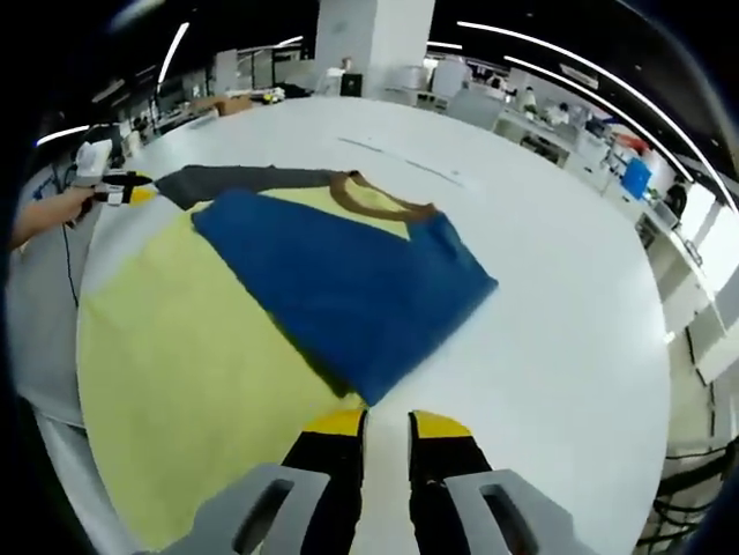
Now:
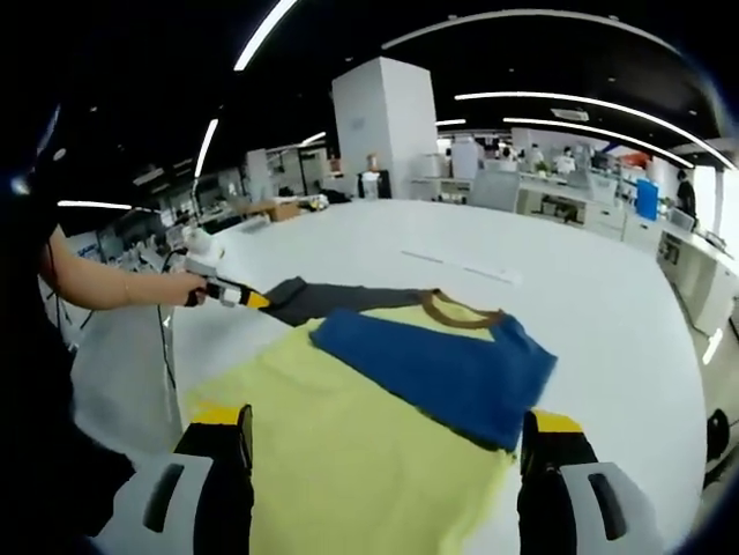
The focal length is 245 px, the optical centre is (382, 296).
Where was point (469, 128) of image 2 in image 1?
[464, 55]
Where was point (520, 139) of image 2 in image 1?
[516, 79]
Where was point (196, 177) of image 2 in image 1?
[160, 82]
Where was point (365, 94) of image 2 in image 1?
[356, 0]
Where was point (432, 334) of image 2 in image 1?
[330, 219]
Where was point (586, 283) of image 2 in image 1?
[553, 212]
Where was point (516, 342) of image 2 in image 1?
[441, 247]
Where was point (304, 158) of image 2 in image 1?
[277, 60]
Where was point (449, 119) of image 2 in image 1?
[444, 42]
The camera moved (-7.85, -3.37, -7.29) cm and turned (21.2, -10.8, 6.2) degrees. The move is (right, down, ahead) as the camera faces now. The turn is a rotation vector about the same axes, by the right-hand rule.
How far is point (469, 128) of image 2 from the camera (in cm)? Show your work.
Same point in image 1: (464, 55)
Lens distortion: too large to triangulate
Estimated depth ~ 536.6 cm
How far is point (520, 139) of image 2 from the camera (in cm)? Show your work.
Same point in image 1: (516, 79)
Lens distortion: too large to triangulate
Estimated depth ~ 468.7 cm
